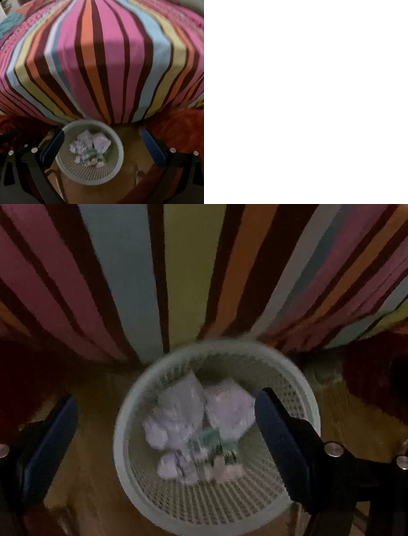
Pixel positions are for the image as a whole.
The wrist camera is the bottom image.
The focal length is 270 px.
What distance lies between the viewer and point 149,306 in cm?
20.0

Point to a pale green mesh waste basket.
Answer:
(232,513)

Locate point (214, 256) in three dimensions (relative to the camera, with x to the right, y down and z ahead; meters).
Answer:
(0.007, -0.066, 0.150)

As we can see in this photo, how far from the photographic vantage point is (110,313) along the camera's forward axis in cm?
20.4

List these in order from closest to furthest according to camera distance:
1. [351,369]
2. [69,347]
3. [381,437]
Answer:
[69,347] → [351,369] → [381,437]

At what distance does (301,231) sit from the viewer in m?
0.135

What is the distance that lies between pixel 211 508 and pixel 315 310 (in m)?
0.282

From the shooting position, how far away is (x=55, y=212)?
0.097 m

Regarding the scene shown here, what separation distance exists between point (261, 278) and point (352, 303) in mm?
122

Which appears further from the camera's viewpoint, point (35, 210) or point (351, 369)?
point (351, 369)

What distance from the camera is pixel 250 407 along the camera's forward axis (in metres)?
0.438

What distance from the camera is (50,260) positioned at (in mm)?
129

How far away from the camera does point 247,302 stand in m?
0.211

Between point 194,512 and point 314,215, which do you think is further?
point 194,512

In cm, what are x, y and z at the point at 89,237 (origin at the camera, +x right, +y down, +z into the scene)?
(-5.7, -6.7, 11.8)

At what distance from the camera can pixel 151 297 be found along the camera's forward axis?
187 mm

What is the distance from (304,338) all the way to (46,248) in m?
0.310

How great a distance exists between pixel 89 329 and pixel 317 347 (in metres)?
0.320

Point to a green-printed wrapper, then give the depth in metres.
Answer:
(210, 441), 0.430 metres
